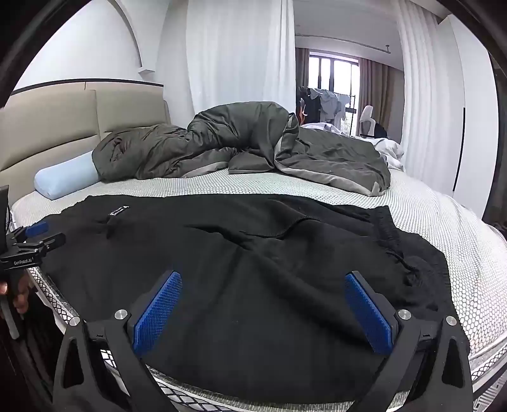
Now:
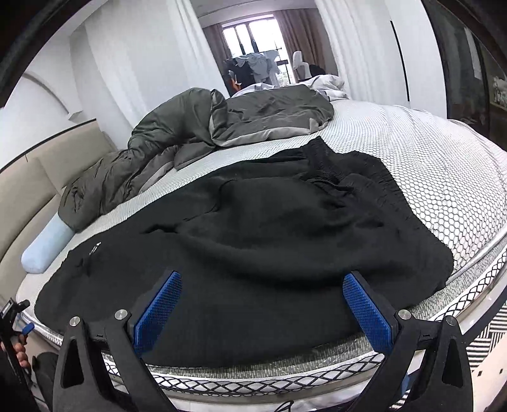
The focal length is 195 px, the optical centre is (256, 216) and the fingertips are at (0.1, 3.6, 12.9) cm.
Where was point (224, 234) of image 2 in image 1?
[297, 269]
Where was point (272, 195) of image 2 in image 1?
[353, 251]
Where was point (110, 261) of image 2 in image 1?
[138, 234]
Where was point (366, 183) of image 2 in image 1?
[428, 270]
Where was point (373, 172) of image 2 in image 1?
[435, 263]
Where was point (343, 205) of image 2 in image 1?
[411, 284]
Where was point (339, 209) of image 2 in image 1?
[409, 287]
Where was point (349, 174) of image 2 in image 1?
[413, 256]
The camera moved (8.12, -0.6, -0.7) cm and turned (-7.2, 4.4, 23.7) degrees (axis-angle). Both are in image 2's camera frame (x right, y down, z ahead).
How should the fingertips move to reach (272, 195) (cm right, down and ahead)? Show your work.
Match in image 1: (353, 251)
Lens distortion: too large to triangulate
Depth ≈ 20.1 cm
Right of the camera = (x − centre x) × depth / focal length = (272 − 256) × 20.1 / 195 = 1.6 cm
Down from the camera = (y − centre y) × depth / focal length = (195 − 216) × 20.1 / 195 = -2.2 cm
Offset = (right, down, depth) − fingertips = (1.6, -2.2, 20.1) − (0.1, 3.6, 12.9) = (1.5, -5.8, 7.2) cm
Between the fingers? no
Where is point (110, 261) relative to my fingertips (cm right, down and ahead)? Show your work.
Match in image 1: (138, 234)
Lens distortion: too large to triangulate
Depth ≈ 23.3 cm
Right of the camera ≈ -22.7 cm
Down from the camera ≈ 7.1 cm
Offset = (right, down, depth) − fingertips = (-22.7, 7.1, 23.3) − (0.1, 3.6, 12.9) = (-22.8, 3.5, 10.4) cm
Between the fingers? no
